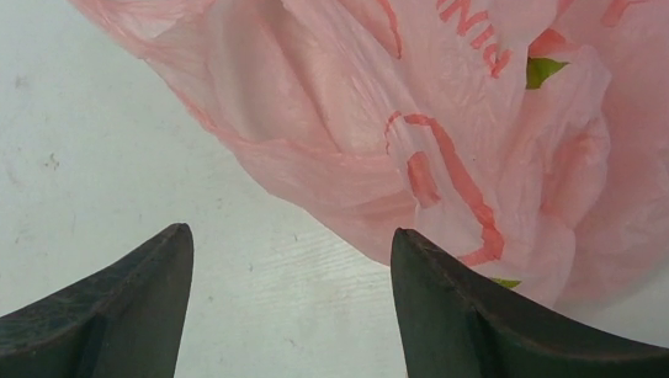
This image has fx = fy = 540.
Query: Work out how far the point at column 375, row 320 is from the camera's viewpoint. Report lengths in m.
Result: approx. 0.337 m
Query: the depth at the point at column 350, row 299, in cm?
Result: approx. 34.5 cm
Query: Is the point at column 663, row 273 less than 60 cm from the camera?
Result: yep
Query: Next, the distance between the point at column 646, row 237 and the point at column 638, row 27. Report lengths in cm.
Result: approx. 10.3 cm
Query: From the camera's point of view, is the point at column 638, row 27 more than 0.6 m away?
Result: nope
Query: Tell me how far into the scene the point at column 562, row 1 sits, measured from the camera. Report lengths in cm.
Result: approx. 23.3 cm
